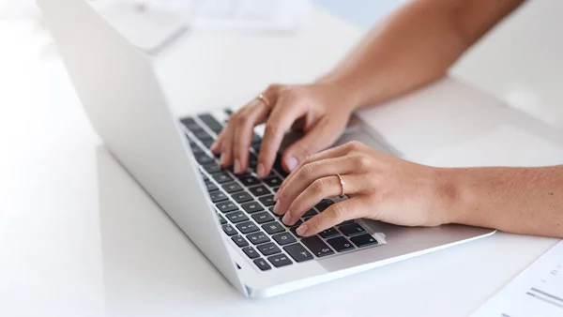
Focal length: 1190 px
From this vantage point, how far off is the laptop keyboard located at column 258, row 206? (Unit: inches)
About 45.2 inches.
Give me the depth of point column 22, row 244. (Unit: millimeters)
It's 1089 millimeters away.
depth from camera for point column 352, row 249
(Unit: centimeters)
Point column 352, row 249 sits about 108.8 centimeters away.
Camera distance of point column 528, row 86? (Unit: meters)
Point column 528, row 86 sits about 1.597 meters away.
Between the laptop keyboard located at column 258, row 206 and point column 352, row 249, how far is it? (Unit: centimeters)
The distance is about 11.3 centimeters.
